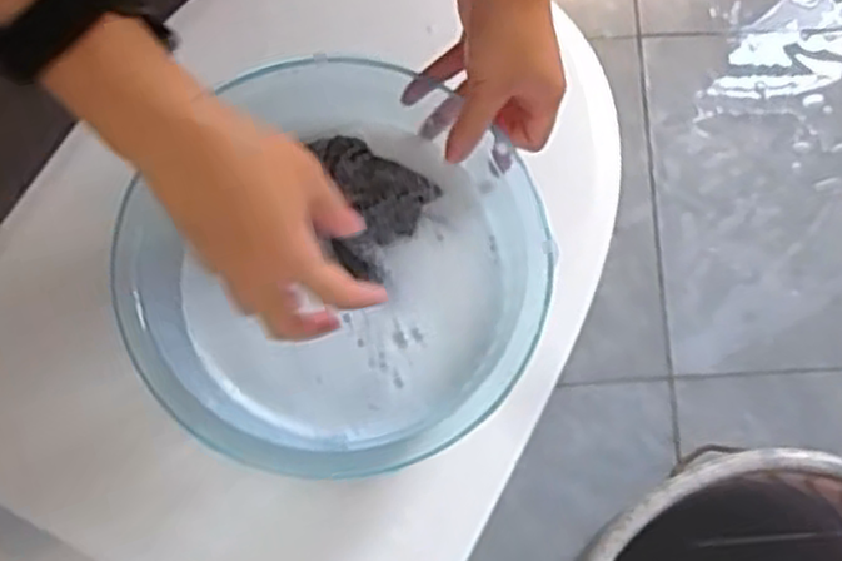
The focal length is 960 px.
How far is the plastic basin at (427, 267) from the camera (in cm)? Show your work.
Opposite edges: (108, 267), (555, 267)
Real size: about 25.5 cm
Size in pixels = 555 - 108 = 447 px
Depth = focal length * real size / size in pixels = 960 * 25.5 / 447 = 54.8 cm
